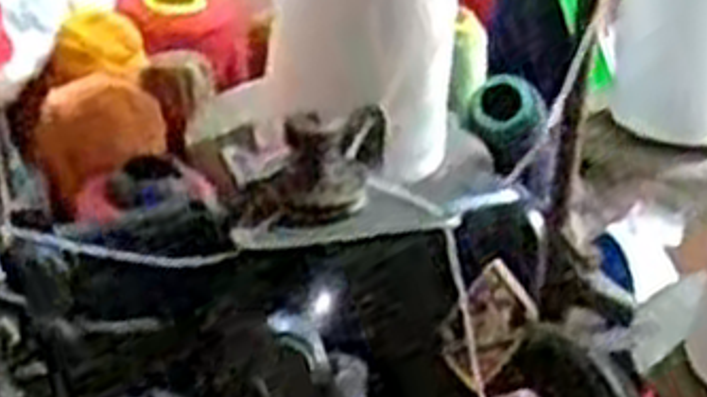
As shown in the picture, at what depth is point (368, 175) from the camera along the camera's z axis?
37.5 centimetres

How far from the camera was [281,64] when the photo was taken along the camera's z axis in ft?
1.933

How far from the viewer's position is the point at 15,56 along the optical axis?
556mm

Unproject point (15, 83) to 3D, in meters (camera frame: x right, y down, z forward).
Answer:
(-0.106, -0.036, 0.556)

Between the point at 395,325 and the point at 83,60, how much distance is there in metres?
0.205

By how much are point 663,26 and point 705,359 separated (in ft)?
0.455

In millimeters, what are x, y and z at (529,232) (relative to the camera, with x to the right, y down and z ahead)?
(42, 8, 399)

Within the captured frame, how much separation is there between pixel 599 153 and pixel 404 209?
0.877ft

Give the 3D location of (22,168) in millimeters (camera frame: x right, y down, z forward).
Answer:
(-105, -9, 558)

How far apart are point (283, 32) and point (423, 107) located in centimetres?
5.4

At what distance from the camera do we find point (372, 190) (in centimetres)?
37.3

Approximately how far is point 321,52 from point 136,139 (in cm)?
6.7

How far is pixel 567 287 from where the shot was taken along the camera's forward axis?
0.567 meters

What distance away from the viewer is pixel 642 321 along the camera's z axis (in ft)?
1.778

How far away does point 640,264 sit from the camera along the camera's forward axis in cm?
71.0

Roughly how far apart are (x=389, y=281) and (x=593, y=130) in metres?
0.236

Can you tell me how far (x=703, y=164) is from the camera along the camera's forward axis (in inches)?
23.19

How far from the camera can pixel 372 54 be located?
0.560m
